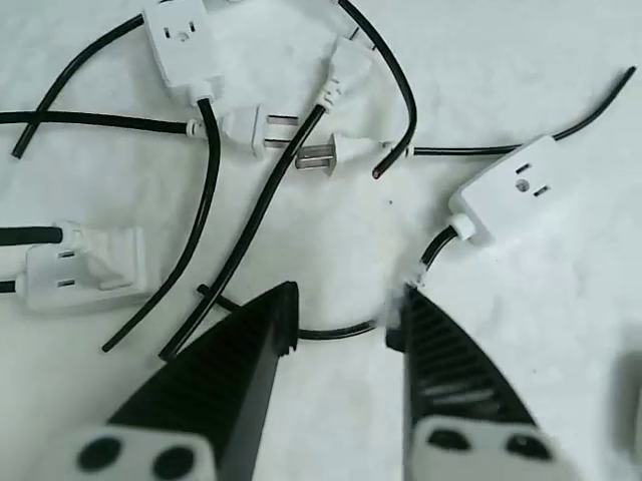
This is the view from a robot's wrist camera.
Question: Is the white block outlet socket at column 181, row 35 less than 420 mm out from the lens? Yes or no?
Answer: yes

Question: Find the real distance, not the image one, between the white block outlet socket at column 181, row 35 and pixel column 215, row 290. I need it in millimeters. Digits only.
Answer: 123

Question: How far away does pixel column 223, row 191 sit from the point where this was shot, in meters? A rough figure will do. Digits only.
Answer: 0.21

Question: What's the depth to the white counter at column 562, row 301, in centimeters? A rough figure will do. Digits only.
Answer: 19

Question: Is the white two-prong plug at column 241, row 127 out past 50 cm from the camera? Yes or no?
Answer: no

